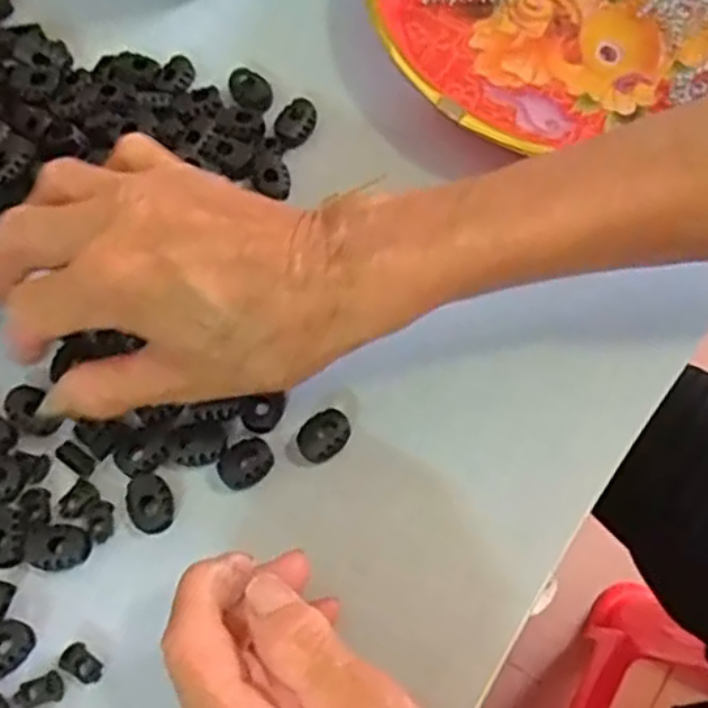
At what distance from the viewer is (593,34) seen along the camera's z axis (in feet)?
1.274

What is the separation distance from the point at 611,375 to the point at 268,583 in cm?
17.0

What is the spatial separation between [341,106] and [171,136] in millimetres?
79

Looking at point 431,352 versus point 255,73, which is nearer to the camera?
point 431,352

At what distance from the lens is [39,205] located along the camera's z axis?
0.960 ft

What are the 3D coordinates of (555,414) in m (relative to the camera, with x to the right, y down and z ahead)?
(0.084, 0.025, 0.342)

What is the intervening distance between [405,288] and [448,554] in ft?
0.355

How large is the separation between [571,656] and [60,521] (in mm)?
756

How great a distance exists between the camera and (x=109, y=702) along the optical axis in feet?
0.946

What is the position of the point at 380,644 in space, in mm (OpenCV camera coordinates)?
(10, 104, 296)

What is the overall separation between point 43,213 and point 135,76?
0.449 ft

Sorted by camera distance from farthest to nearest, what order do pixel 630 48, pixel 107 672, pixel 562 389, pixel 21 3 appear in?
pixel 21 3 > pixel 630 48 > pixel 562 389 > pixel 107 672

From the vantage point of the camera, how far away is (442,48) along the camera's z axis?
39.4 centimetres

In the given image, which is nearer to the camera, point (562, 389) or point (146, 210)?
point (146, 210)

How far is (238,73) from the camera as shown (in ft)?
1.273

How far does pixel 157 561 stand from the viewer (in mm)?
311

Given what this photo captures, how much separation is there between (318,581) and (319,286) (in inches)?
4.45

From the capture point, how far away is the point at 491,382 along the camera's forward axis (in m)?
0.345

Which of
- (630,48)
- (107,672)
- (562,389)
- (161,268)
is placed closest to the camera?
(161,268)

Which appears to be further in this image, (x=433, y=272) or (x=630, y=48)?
(x=630, y=48)

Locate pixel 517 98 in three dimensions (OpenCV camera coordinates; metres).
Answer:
(0.075, -0.117, 0.381)

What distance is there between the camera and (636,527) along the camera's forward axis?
50.0cm

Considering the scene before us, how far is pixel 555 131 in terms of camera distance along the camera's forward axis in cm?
37.3
